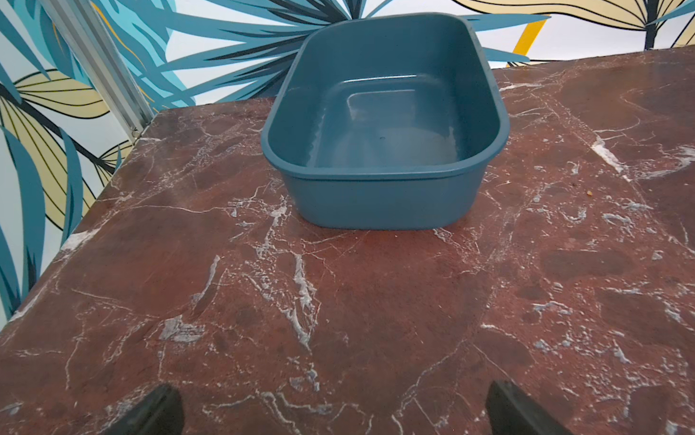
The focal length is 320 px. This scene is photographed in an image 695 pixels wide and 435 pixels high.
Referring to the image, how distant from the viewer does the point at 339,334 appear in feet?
0.65

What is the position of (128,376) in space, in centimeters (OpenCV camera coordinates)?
(-13.5, 9.1, 19.1)

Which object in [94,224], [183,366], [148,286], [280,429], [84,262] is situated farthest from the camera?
[94,224]

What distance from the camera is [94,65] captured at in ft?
1.22

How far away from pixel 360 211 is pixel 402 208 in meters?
0.03

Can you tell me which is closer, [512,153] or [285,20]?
[512,153]

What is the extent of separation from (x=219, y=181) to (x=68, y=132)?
211 mm

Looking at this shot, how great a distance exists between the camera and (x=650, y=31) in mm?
392

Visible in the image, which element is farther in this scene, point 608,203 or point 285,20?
point 285,20

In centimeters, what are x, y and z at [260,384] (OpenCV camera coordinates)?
(-5.0, 8.9, 18.2)

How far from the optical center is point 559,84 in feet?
1.14

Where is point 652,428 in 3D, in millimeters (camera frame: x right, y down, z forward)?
(139, 90, 155)

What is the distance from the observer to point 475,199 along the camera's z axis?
0.839 ft

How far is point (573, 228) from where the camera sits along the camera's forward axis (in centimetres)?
23.0

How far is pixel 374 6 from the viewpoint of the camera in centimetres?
36.8

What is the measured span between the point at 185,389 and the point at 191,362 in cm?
1.4

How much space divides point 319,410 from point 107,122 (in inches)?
17.38

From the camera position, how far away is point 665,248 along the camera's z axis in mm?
213

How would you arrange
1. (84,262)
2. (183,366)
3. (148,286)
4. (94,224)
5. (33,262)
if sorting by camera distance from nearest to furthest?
(183,366)
(148,286)
(84,262)
(94,224)
(33,262)

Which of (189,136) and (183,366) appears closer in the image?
(183,366)

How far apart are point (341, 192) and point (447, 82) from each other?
220 millimetres

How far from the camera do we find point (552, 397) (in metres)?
0.17

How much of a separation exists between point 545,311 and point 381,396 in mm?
107
